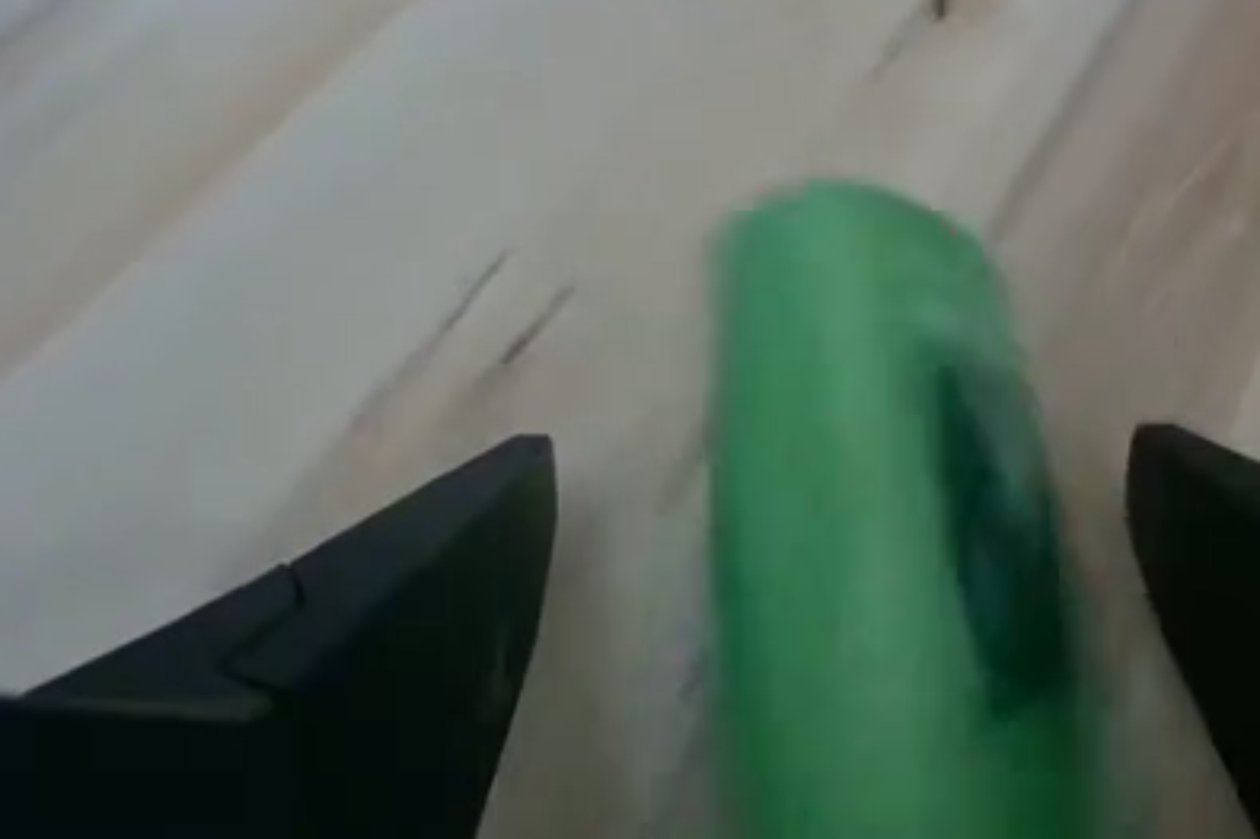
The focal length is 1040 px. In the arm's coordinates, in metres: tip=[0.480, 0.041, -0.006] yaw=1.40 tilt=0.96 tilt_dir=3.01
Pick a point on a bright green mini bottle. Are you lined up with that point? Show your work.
Bright green mini bottle: pixel (882, 502)
Spot straight below the gripper: (855, 464)
Offset right in the image ~ 0.001 m
Offset up in the image ~ -0.013 m
Image right, in the arm's axes = (cos(yaw), sin(yaw)) = (cos(1.40), sin(1.40)) = (0.170, 0.985)
Image up, in the arm's axes = (-sin(yaw), cos(yaw)) = (-0.985, 0.170)
Move = offset right * image right + offset up * image up = 0.001 * (0.170, 0.985) + (-0.013) * (-0.985, 0.170) = (0.013, -0.001) m
New position = tip + move = (0.480, 0.041) + (0.013, -0.001) = (0.493, 0.040) m
Distance to move = sqrt(0.013**2 + (-0.001)**2) = 0.013 m
Lined up (within 0.02 m)? 0.013 < 0.02, so yes
